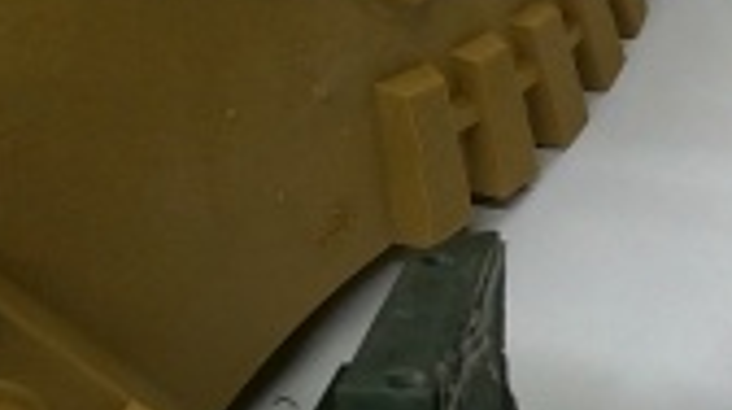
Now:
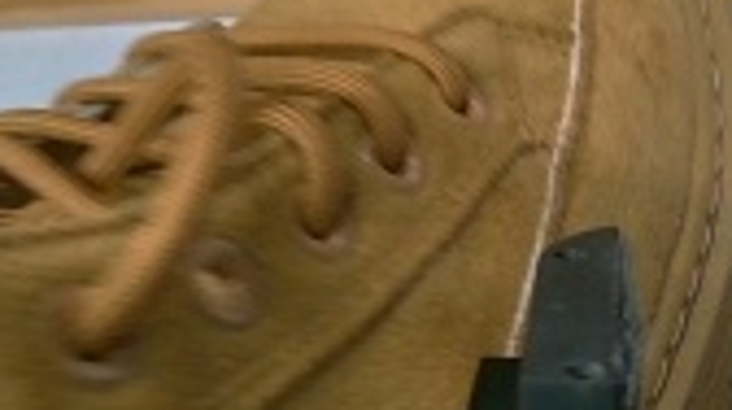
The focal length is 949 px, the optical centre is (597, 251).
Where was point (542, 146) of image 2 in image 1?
moved
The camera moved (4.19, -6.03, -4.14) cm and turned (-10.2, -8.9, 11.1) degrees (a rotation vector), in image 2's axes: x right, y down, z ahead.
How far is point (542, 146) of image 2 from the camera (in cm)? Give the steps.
Same point in image 1: it moved, so can't triangulate
Depth by eye ≈ 17.4 cm
